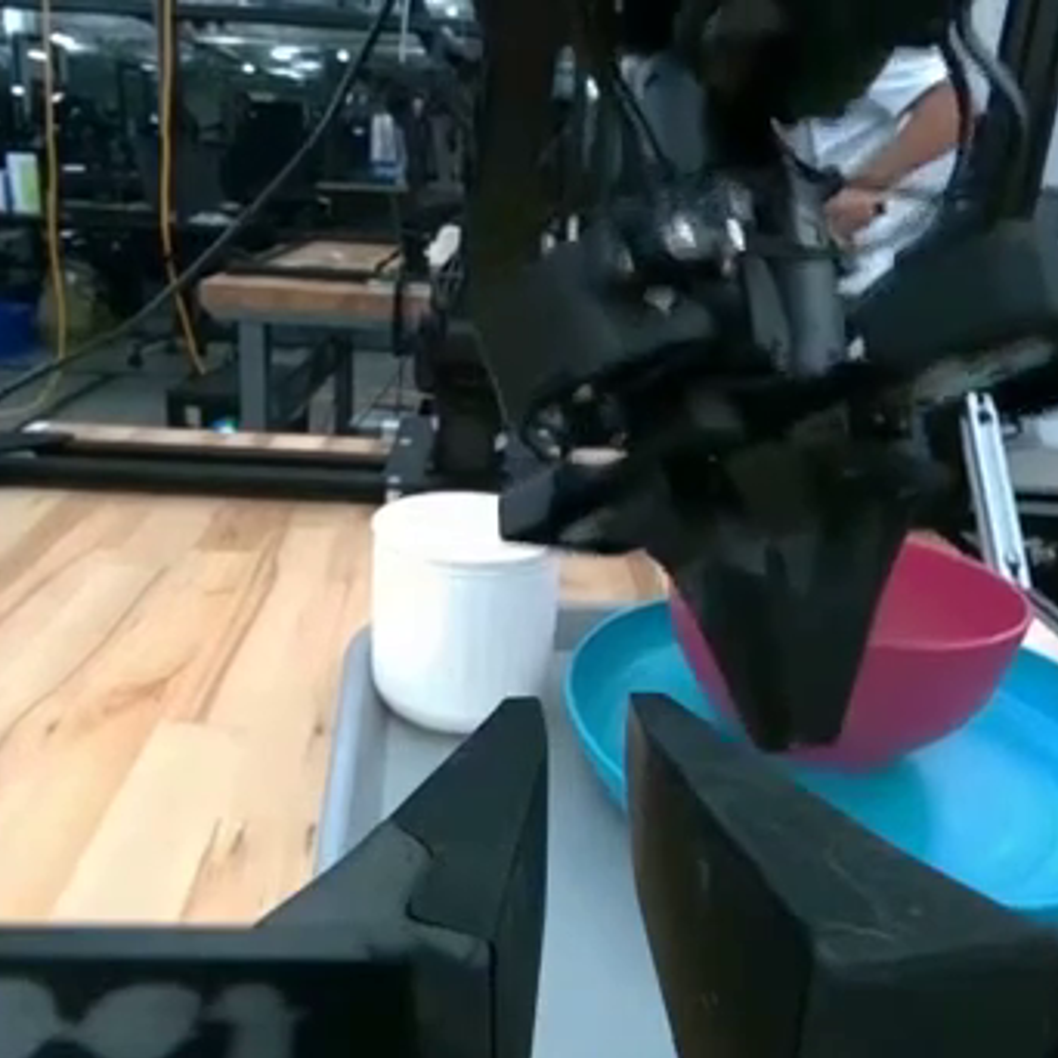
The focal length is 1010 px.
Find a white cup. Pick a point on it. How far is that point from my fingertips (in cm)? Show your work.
Where the fingertips would meet: pixel (599, 740), depth: about 11.0 cm
White cup: pixel (468, 586), depth: about 41.9 cm
Forward = object depth - fingertip depth = 41.9 - 11.0 = 30.9 cm
Right of the fingertips: about -2.6 cm
Down from the fingertips: about -1.0 cm
Total distance = sqrt(forward^2 + right^2 + down^2) = sqrt(30.9^2 + (-2.6)^2 + (-1.0)^2) = 31.0 cm
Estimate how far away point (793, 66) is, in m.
0.250
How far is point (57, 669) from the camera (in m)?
0.499
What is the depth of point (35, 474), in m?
0.769
